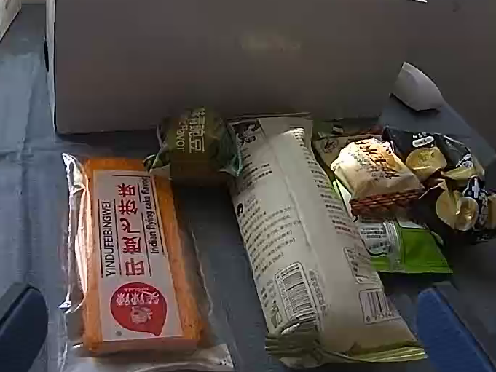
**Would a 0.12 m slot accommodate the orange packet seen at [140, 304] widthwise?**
yes

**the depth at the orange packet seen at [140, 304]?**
Estimated at 19.2 cm.

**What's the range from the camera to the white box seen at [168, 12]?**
I'd estimate 25.6 cm.

